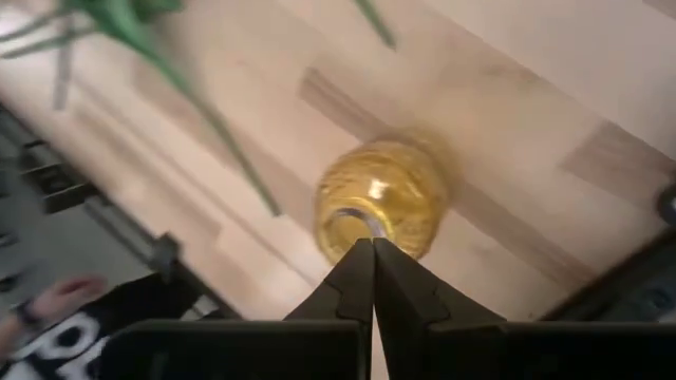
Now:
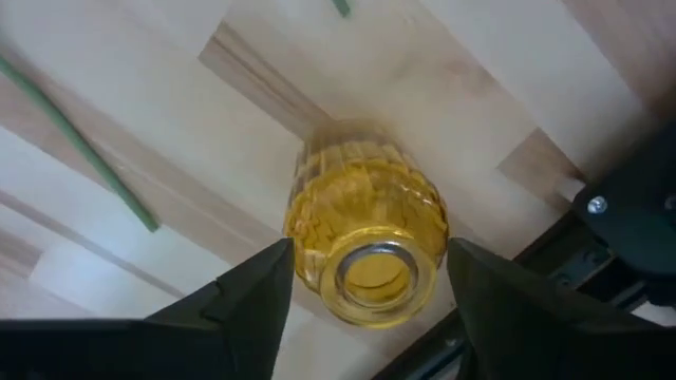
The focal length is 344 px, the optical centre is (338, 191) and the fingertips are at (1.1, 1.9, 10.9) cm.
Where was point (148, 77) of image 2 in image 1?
[269, 111]
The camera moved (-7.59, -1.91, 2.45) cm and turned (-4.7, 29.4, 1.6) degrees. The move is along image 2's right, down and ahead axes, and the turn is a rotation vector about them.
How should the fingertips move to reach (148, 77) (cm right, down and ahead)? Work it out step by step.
In image 1: (269, 111)
Lens distortion: small
Without the rotation = (269, 111) rotated by (4.7, -29.4, -1.6) degrees = (32, 56)
Shift in x = 32 - 148 = -116 px
Pixels from centre = 32 - 338 = -306 px
Depth = (focal length · move right - pixels from centre · move ahead) / shift = (344 · (-7.59) - (-306) · 2.45) / (-116) = (-2610.96 - (-749.7)) / (-116) = -1861.26 / (-116) = 16.0 cm
Right of the camera ≈ -9.0 cm
Down from the camera ≈ -5.4 cm
From the fingertips = (right, down, depth) - fingertips = (-9.0, -5.4, 16.0) - (1.1, 1.9, 10.9) = (-10.1, -7.3, 5.1) cm
Would the fingertips close on that exact spot? no
